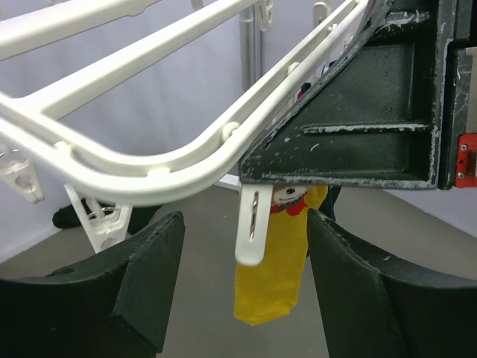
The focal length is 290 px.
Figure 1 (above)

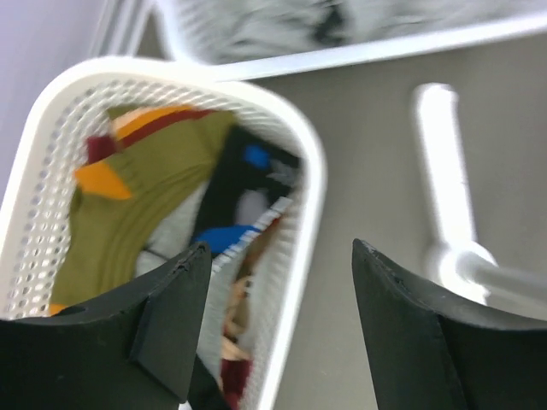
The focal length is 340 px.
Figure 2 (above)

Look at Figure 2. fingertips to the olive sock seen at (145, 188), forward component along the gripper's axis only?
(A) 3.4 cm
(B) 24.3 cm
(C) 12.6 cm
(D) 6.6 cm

C

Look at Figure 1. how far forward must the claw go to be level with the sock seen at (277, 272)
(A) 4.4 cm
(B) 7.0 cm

A

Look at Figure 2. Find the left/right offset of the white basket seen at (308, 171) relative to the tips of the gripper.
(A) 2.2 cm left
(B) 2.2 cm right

B

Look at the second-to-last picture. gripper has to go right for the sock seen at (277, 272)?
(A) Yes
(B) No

A

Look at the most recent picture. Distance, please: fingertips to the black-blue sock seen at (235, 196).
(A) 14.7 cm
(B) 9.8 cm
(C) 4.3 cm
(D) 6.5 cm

A

